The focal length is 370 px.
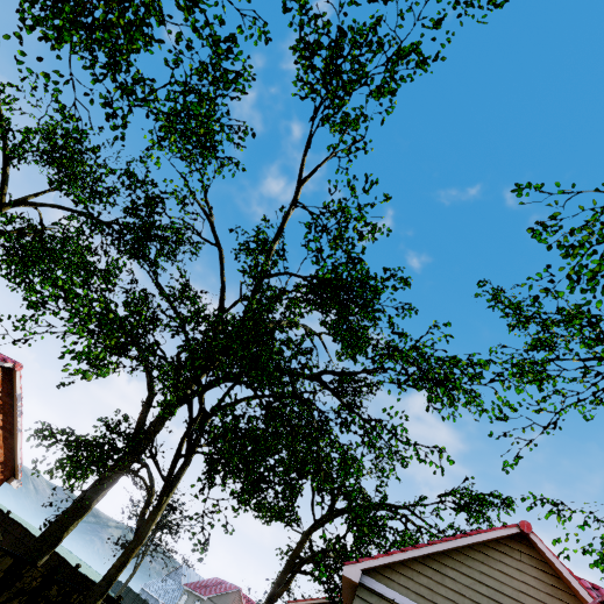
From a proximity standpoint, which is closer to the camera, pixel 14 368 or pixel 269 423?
pixel 14 368

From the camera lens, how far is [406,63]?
14203 mm

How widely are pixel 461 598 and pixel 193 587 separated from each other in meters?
62.0

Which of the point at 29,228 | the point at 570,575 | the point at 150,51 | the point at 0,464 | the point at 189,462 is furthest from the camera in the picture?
the point at 29,228

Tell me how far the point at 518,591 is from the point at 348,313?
13.5 meters

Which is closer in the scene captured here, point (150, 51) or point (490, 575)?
point (150, 51)

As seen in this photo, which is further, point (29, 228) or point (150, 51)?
point (29, 228)

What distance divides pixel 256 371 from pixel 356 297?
11.8 m

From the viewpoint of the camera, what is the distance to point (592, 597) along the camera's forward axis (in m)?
10.1

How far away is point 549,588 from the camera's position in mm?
10364

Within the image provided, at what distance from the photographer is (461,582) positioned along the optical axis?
1062 cm

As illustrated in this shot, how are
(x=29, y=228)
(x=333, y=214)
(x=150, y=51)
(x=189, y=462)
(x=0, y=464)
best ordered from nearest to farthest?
(x=150, y=51) → (x=189, y=462) → (x=333, y=214) → (x=0, y=464) → (x=29, y=228)

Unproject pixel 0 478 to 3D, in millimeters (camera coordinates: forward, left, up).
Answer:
(18318, 14380, -8420)

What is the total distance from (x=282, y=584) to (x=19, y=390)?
697 inches

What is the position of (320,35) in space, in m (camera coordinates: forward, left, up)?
(13.46, -0.71, 9.88)

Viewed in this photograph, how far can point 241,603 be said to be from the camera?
183ft

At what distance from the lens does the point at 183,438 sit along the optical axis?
42.3 feet

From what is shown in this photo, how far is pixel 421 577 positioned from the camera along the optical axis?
425 inches

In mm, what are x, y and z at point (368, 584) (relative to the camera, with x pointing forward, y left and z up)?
(10735, -1893, -7956)

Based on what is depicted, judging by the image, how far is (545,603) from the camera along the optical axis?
33.3 feet

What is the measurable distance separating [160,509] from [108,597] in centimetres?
1206

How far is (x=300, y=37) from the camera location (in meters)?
13.9

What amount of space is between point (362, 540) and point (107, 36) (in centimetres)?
1723
